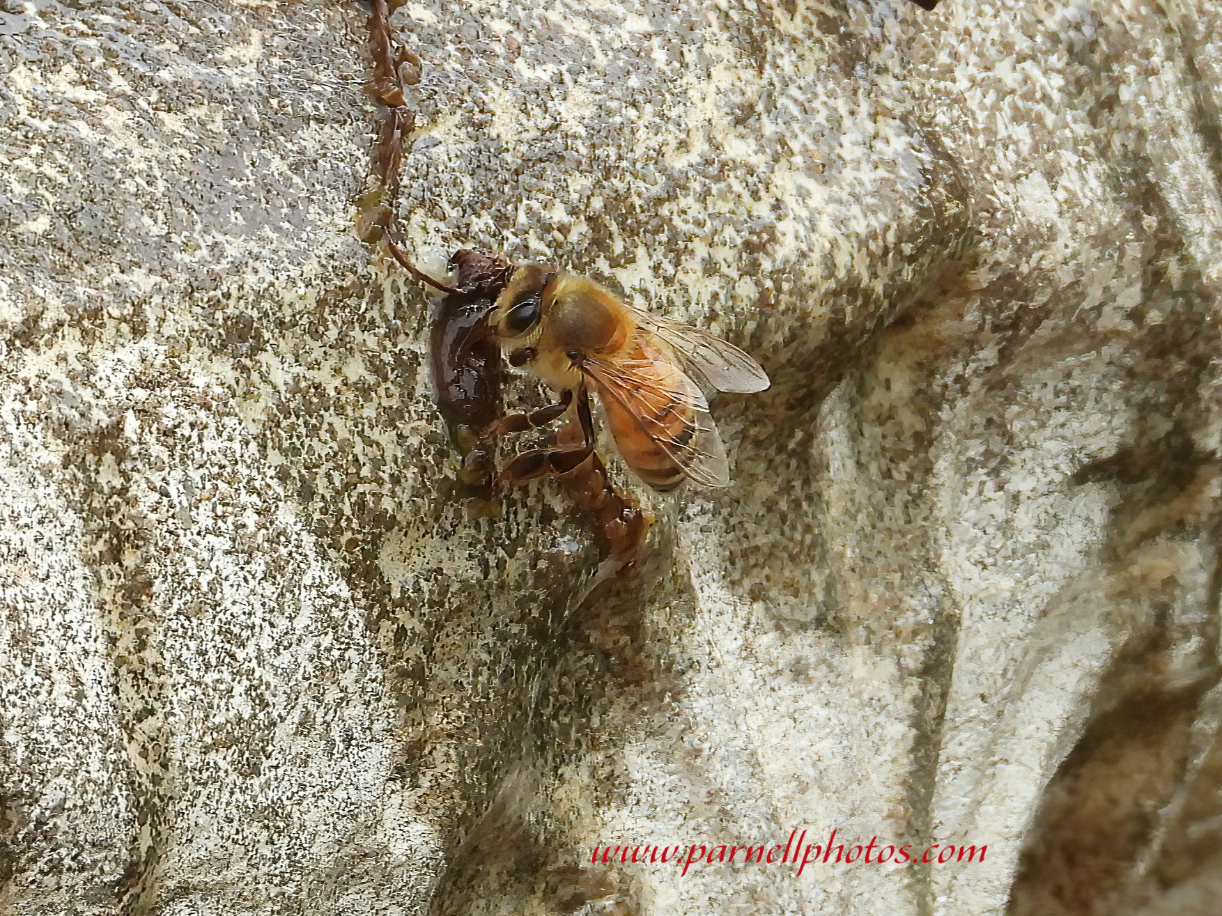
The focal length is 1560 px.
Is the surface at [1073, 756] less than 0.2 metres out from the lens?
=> yes
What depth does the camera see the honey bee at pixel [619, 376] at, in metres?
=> 0.073 metres
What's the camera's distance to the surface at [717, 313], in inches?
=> 3.0 inches
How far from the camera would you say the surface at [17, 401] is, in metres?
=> 0.064 metres
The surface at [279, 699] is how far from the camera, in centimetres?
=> 7.0 centimetres
